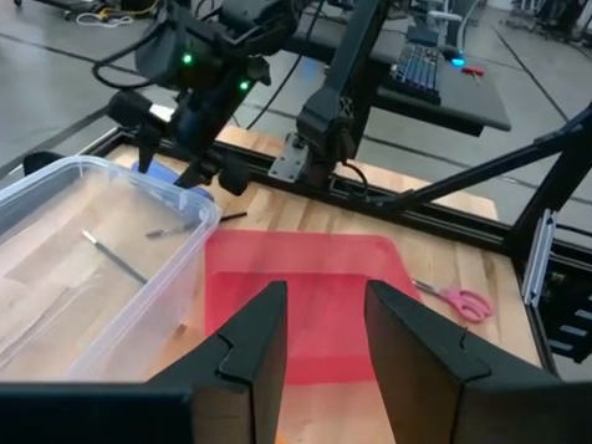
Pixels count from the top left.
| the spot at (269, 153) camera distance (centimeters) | 79.4 |
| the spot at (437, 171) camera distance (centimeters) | 273.2 |
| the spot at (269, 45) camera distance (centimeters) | 42.3 |
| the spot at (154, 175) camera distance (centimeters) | 60.8 |
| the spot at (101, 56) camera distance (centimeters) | 321.3 |
